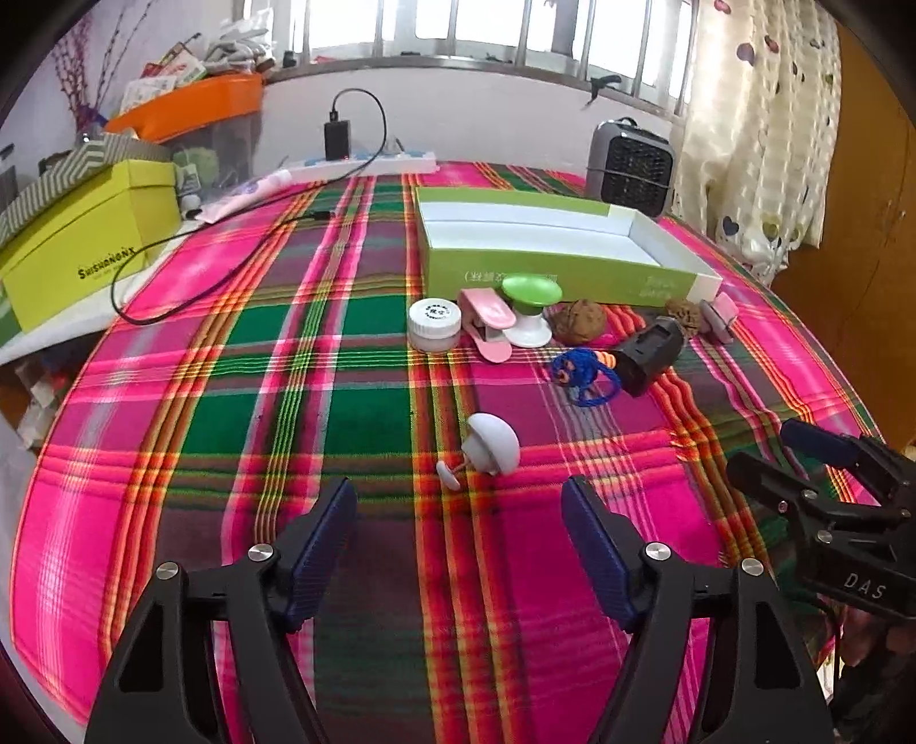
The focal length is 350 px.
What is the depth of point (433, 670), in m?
0.083
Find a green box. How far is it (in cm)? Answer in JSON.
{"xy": [583, 262], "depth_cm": 20.0}
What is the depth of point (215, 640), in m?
0.076
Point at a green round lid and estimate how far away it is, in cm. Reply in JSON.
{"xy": [536, 290], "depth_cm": 17.6}
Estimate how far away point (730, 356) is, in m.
0.208
